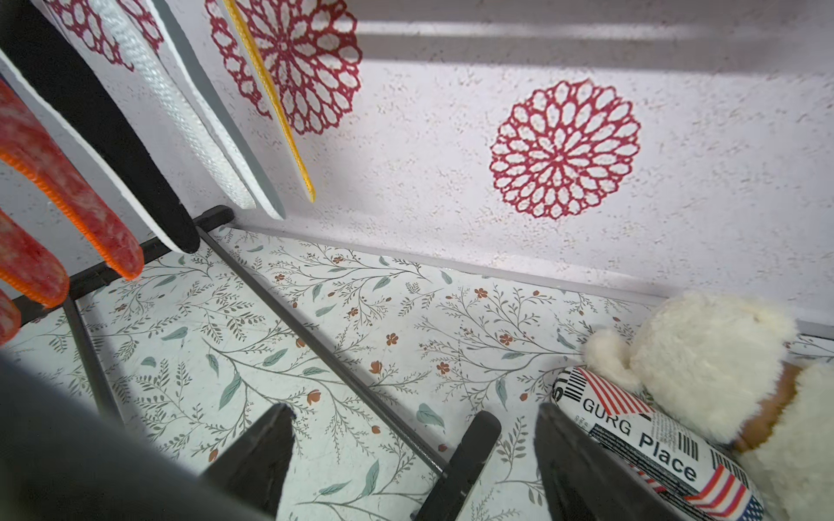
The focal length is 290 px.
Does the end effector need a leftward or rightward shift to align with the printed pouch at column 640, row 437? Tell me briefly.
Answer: The printed pouch at column 640, row 437? right.
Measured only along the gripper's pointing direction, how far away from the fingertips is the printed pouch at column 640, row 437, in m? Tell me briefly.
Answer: Approx. 0.104 meters.
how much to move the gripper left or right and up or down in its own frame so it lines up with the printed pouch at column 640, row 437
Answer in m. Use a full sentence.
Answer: The gripper should go 0.202 meters to the right and 0.165 meters down.
